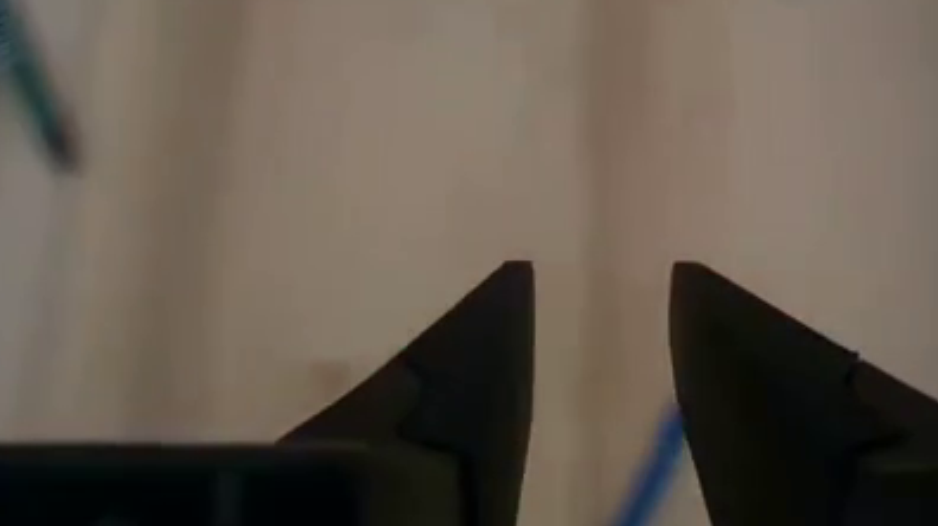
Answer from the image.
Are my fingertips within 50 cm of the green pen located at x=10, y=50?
yes
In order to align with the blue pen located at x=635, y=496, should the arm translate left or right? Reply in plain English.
To center on the blue pen located at x=635, y=496, the arm must translate right.
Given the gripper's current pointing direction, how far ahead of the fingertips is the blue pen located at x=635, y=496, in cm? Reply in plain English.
Measured along the approach axis, the fingertips are short of the blue pen located at x=635, y=496 by 8.5 cm.
